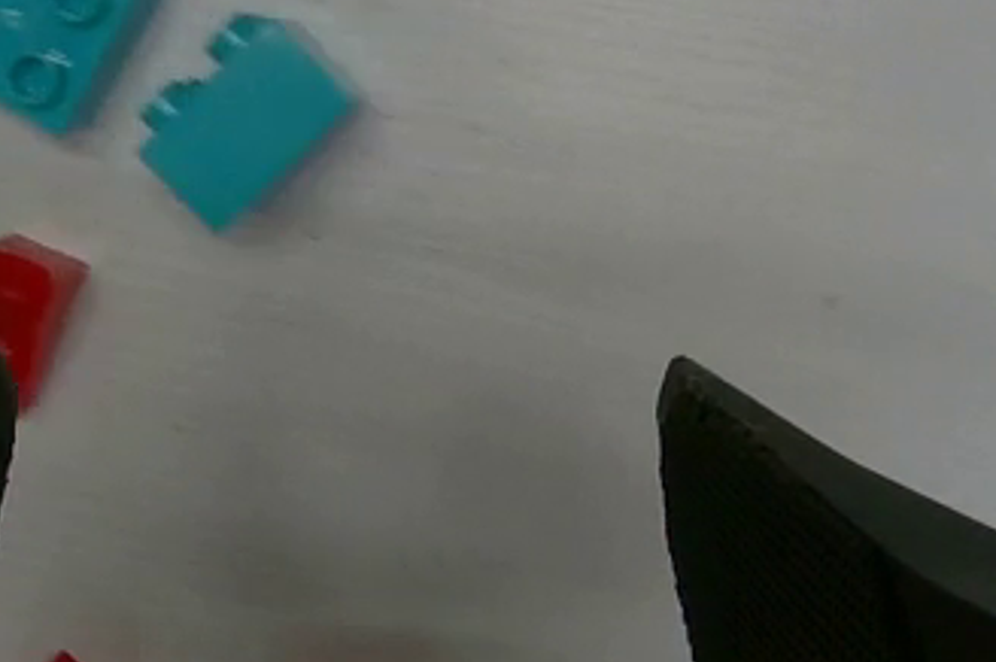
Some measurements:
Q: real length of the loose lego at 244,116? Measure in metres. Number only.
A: 0.033
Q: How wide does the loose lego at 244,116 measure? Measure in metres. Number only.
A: 0.021
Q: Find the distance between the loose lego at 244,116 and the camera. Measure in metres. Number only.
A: 0.192
